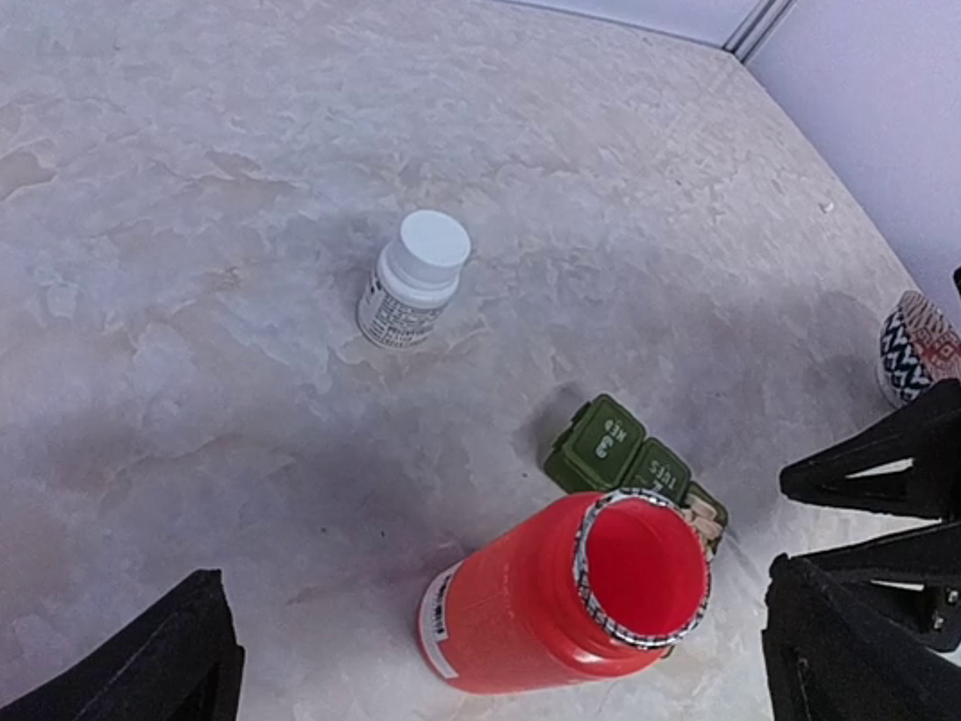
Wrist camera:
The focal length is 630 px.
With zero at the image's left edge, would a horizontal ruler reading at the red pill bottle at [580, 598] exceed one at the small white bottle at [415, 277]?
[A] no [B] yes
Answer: [B]
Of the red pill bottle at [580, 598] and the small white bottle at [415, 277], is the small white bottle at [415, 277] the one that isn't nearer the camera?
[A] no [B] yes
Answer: [B]
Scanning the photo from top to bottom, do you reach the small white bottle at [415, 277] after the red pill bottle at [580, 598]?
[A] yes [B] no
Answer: [B]
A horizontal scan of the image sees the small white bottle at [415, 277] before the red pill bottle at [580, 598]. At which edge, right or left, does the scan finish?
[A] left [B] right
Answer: [B]
